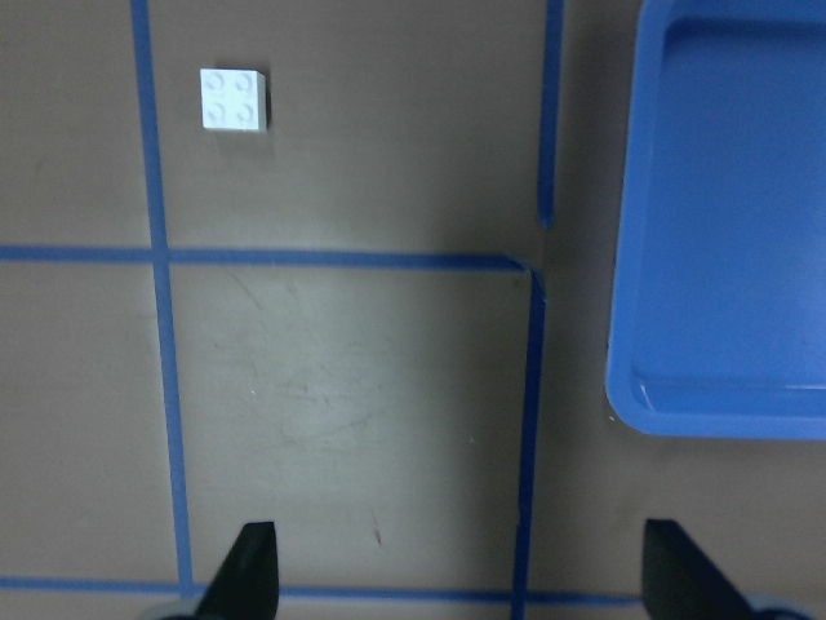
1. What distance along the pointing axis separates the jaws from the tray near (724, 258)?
Approximately 23 cm.
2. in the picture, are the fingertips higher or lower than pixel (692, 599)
Higher.
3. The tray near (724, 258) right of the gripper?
Yes.
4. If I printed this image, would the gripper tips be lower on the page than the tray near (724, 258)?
Yes.
